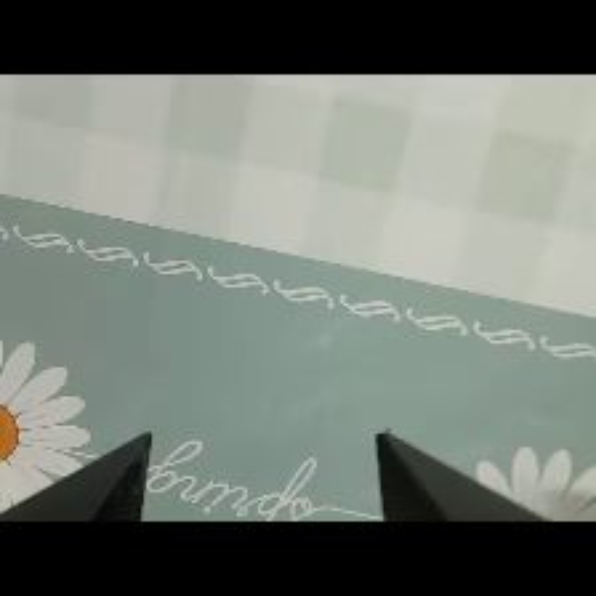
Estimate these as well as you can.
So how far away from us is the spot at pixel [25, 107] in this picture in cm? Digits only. 31.5
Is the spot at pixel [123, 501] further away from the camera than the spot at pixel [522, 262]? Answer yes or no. no
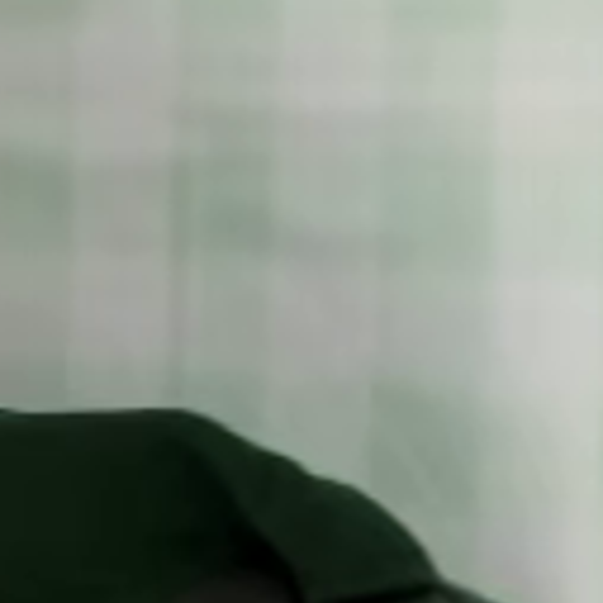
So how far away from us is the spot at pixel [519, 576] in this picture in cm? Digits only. 37.5
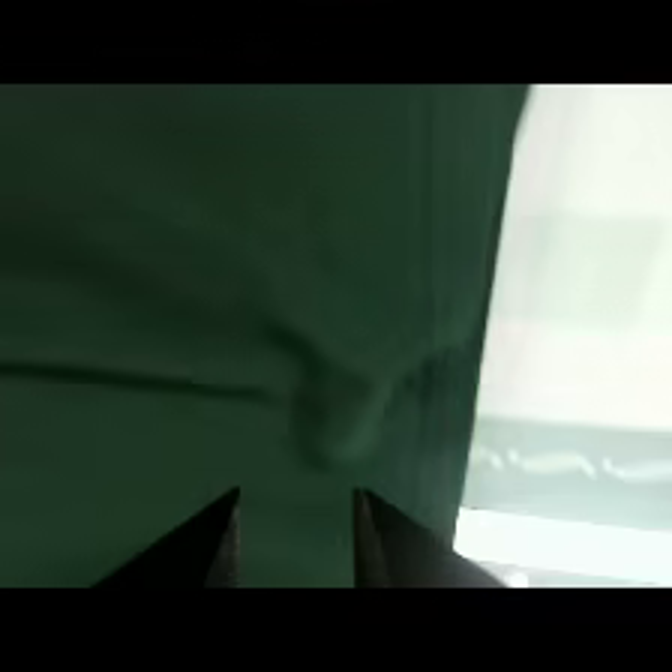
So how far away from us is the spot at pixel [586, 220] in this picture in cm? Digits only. 23.7
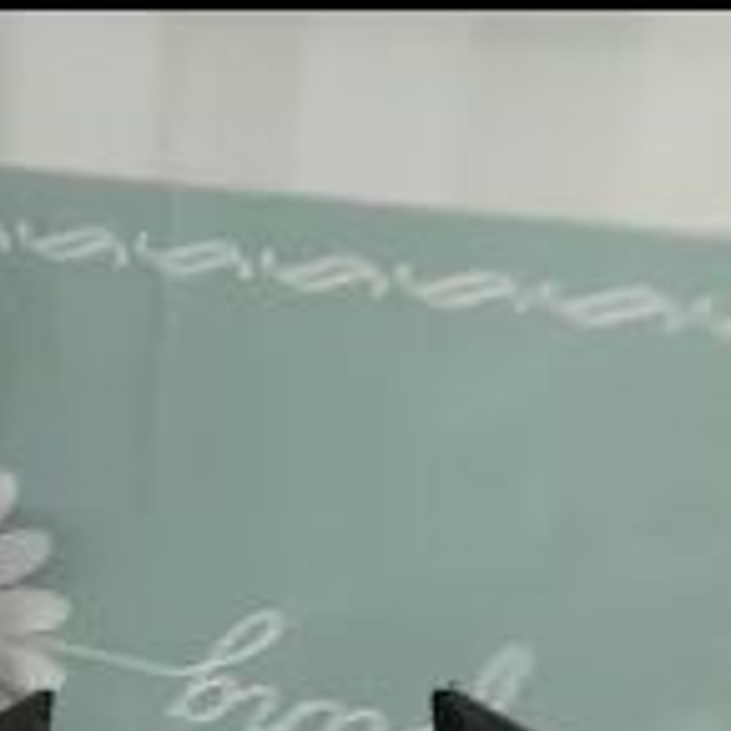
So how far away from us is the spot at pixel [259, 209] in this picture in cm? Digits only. 30.4
